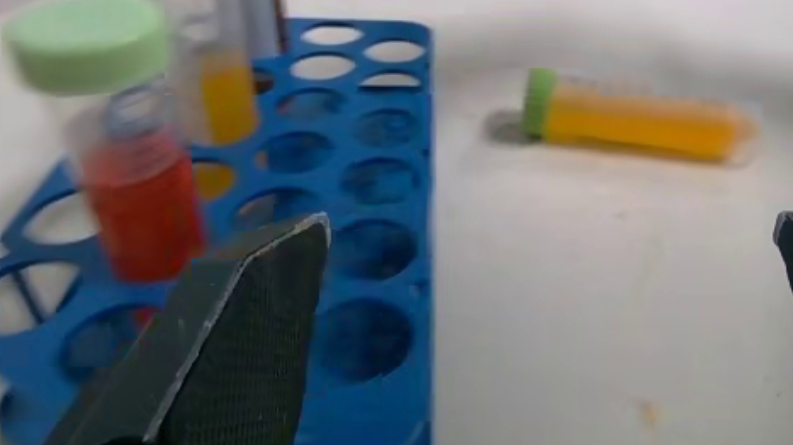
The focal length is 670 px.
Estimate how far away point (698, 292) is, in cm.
24.8
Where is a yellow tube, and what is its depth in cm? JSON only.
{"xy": [568, 109], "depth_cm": 32.6}
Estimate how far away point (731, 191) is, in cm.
30.1
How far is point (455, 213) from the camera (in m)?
0.283
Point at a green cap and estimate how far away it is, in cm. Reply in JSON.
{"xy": [101, 41], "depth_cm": 15.7}
